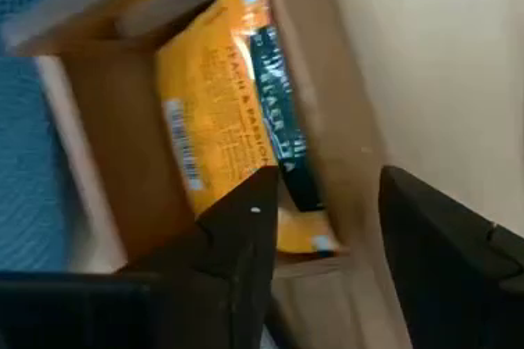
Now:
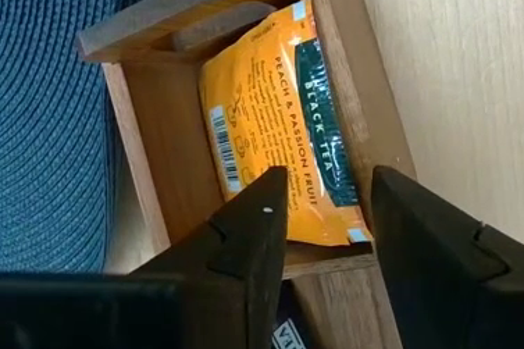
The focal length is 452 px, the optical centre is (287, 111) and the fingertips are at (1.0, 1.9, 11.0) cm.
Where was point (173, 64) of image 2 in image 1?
[120, 54]
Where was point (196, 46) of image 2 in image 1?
[145, 33]
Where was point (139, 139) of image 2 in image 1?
[84, 138]
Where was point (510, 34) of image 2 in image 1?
[485, 9]
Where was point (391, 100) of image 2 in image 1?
[357, 88]
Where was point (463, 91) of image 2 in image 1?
[436, 75]
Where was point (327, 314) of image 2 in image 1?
[300, 318]
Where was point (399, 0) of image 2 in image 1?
out of view
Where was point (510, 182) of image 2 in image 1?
[488, 173]
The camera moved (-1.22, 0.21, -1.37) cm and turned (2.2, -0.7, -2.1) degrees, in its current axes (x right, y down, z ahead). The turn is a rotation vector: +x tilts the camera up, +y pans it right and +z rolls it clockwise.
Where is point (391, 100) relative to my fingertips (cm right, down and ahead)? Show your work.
In image 1: (357, 88)
Lens distortion: small
Without the rotation = (357, 88) rotated by (-2.2, 0.7, 2.1) degrees = (363, 108)
Shift in x = 363 - 391 = -28 px
Pixels from centre = 363 - 287 = 76 px
Depth = (focal length * move right - pixels from centre * move ahead) / shift = (452 * (-1.22) - 76 * (-1.37)) / (-28) = (-551.44 - (-104.12)) / (-28) = -447.32 / (-28) = 16.0 cm
Right of the camera = (x - centre x) * depth / focal length = (391 - 287) * 16.0 / 452 = 3.7 cm
Down from the camera = (y - centre y) * depth / focal length = (100 - 111) * 16.0 / 452 = -0.4 cm
Offset = (right, down, depth) - fingertips = (3.7, -0.4, 16.0) - (1.0, 1.9, 11.0) = (2.7, -2.3, 5.0) cm
Between the fingers? no
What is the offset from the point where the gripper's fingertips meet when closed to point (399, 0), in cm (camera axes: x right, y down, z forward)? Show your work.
In image 1: out of view, so can't triangulate
Estimated depth: about 15.5 cm
Right of the camera = (x - centre x) * depth / focal length = (399 - 287) * 15.5 / 452 = 3.8 cm
Down from the camera = (y - centre y) * depth / focal length = (0 - 111) * 15.5 / 452 = -3.8 cm
Offset = (right, down, depth) - fingertips = (3.8, -3.8, 15.5) - (1.0, 1.9, 11.0) = (2.8, -5.7, 4.5) cm
Between the fingers? no
